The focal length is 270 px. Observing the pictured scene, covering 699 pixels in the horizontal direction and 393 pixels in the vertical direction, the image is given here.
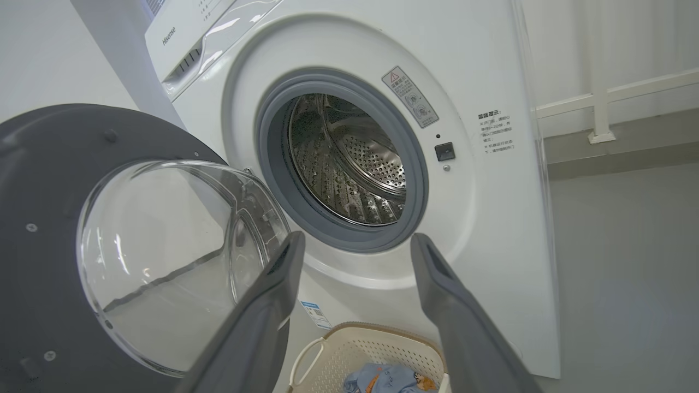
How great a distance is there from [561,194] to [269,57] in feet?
3.127

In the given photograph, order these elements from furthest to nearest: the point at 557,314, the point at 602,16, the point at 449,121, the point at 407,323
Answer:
the point at 602,16, the point at 407,323, the point at 557,314, the point at 449,121

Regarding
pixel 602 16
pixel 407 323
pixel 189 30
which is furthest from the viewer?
pixel 602 16

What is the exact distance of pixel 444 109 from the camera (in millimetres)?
308

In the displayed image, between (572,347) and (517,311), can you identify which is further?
(572,347)

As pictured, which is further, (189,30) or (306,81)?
(189,30)

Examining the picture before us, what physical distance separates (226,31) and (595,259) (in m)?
0.885

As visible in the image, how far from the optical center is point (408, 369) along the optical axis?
0.512 m

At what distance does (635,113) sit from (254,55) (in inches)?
49.27

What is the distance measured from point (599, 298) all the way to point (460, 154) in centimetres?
50.9

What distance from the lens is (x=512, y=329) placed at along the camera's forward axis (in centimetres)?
41.4

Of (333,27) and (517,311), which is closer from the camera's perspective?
(333,27)

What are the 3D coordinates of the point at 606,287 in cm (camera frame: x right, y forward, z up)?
(55.1, 55.1, -19.4)

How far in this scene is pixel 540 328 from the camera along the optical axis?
15.22 inches

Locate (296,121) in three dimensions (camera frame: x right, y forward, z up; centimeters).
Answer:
(-9.8, 53.3, 14.6)

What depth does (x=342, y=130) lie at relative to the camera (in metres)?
0.672

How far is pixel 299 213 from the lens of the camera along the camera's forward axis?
558mm

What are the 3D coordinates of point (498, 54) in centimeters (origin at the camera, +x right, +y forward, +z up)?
(14.1, 24.6, 13.1)

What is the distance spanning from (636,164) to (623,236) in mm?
326

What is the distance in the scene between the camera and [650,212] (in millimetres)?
660

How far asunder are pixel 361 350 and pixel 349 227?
0.910 feet

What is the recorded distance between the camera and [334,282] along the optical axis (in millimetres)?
589

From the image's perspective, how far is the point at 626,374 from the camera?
0.413 m
